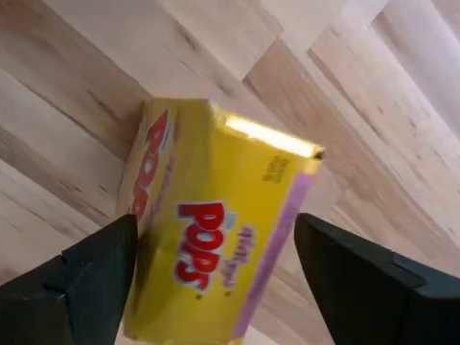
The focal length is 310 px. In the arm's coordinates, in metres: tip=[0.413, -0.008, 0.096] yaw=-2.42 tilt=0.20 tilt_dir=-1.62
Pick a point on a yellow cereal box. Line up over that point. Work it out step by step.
Yellow cereal box: pixel (213, 230)
Where the gripper would land: (220, 226)
Error right in the picture: about -0.008 m
Error up in the picture: about 0.009 m
Picture right, in the arm's axes = (cos(yaw), sin(yaw)) = (cos(-2.42), sin(-2.42)) = (-0.751, -0.661)
Picture up, in the arm's axes = (-sin(yaw), cos(yaw)) = (0.661, -0.751)
Move = error right * picture right + error up * picture up = -0.008 * (-0.751, -0.661) + 0.009 * (0.661, -0.751) = (0.012, -0.001) m
New position = tip + move = (0.413, -0.008) + (0.012, -0.001) = (0.425, -0.009) m
Length of the move = sqrt(0.012^2 + (-0.001)^2) = 0.012 m
Lined up before the move (within 0.02 m)? 0.012 < 0.02, so yes
